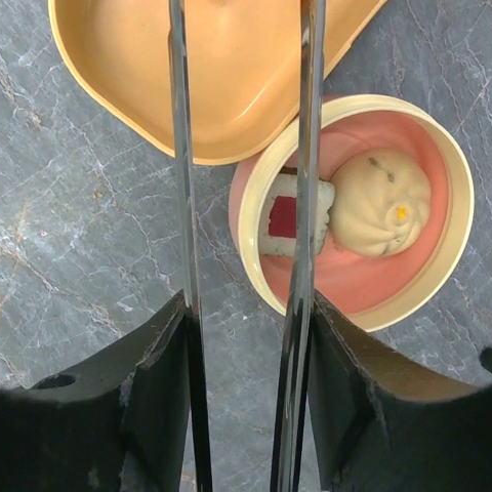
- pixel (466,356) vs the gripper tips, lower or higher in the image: Lower.
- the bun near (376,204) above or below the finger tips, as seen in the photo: Above.
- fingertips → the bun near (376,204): 10.1 centimeters.
